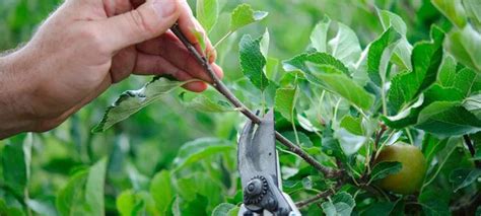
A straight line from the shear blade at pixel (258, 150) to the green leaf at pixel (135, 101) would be 9.9 centimetres long.
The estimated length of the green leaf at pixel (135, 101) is 7.7 centimetres.
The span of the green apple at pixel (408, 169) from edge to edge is 4.0 centimetres.
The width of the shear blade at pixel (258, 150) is 2.8 centimetres.
